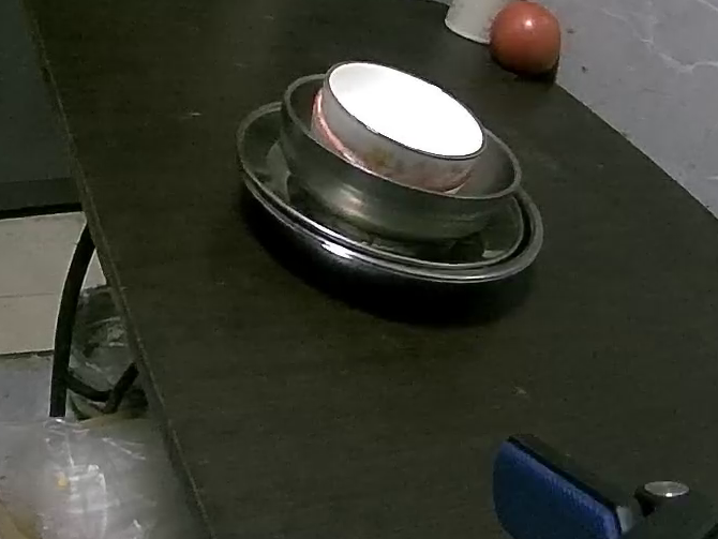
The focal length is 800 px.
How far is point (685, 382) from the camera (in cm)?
37.4
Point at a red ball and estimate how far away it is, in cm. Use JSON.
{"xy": [526, 31], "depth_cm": 68.9}
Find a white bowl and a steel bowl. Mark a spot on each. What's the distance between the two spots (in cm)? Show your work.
White bowl: pixel (377, 118), depth ≈ 37.0 cm
Steel bowl: pixel (395, 210), depth ≈ 36.0 cm
Gap across the image ≈ 4.4 cm
Depth gap = 37.0 - 36.0 = 1.0 cm
Straight-line distance = √(gap across the image² + depth gap²) = √(4.4² + 1.0²) = 4.5 cm
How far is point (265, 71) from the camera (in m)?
0.578
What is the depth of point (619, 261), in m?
0.464
